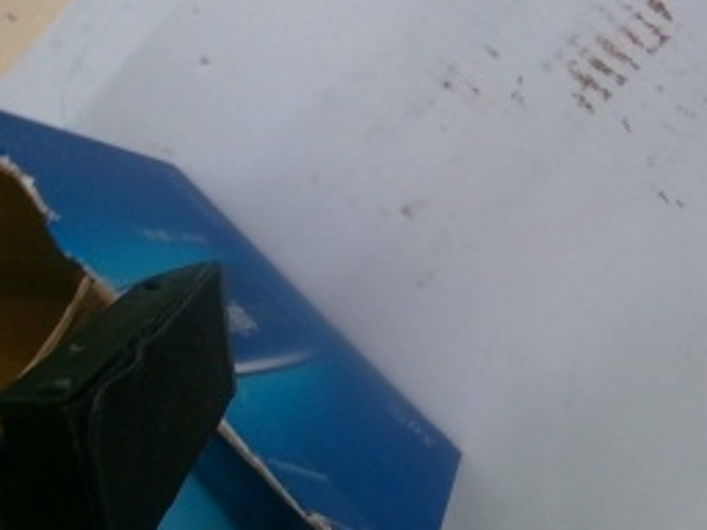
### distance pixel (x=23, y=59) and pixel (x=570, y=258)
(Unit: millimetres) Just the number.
365

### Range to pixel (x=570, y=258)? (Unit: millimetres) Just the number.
325

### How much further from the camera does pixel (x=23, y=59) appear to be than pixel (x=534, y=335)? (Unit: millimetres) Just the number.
76

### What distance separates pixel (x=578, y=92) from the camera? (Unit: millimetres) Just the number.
322

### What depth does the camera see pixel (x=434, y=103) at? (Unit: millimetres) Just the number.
341

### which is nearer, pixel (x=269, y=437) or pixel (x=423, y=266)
pixel (x=269, y=437)

